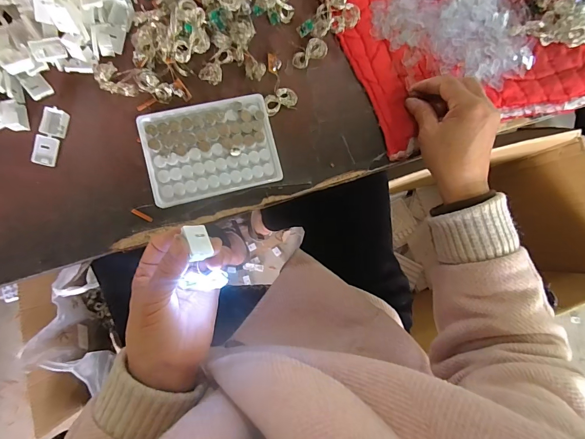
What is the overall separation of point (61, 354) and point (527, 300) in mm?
838

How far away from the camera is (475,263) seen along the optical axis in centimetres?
32.5

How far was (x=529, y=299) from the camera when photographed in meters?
0.317

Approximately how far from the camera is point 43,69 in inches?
12.83

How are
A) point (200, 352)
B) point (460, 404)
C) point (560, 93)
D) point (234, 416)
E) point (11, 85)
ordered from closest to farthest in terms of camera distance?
point (460, 404), point (234, 416), point (200, 352), point (11, 85), point (560, 93)

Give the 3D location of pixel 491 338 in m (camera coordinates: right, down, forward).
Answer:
(0.189, 0.113, 0.319)

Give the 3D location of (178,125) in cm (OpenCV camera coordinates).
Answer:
(-11.6, -9.6, 34.3)

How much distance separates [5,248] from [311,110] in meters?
0.335

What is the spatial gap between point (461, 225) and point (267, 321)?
9.44 inches

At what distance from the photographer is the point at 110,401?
0.264 meters

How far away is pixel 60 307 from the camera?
670 mm

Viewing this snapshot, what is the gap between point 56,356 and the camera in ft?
2.303

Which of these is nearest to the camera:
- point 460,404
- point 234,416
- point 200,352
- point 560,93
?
point 460,404

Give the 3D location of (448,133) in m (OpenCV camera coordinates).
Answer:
(0.151, -0.084, 0.325)

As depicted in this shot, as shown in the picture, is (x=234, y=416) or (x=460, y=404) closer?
(x=460, y=404)

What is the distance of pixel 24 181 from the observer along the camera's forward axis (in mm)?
328

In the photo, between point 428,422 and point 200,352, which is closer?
point 428,422

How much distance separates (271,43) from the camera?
14.65 inches

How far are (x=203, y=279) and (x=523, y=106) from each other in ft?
1.362

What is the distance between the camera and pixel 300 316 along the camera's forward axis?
0.416 meters

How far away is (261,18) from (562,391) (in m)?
0.456

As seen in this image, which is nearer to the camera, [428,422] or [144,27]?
[428,422]

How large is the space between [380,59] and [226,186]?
9.01 inches
